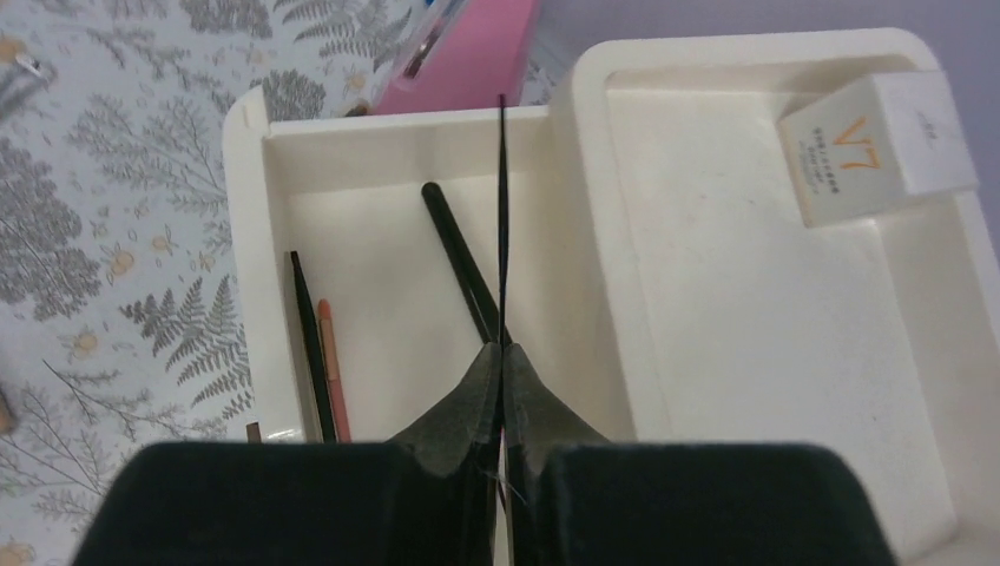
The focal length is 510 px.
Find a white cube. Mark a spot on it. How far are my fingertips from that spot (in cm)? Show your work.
Where the fingertips would meet: pixel (502, 351), depth ~ 14.9 cm
White cube: pixel (876, 150), depth ~ 21.9 cm
Ahead = object depth - fingertip depth = 21.9 - 14.9 = 7.0 cm
Right of the fingertips ~ 16.2 cm
Down from the fingertips ~ -7.8 cm
Distance = sqrt(ahead**2 + right**2 + down**2) = sqrt(7.0**2 + 16.2**2 + (-7.8)**2) = 19.3 cm
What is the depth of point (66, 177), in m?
0.351
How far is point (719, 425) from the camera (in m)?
0.216
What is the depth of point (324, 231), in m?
0.252
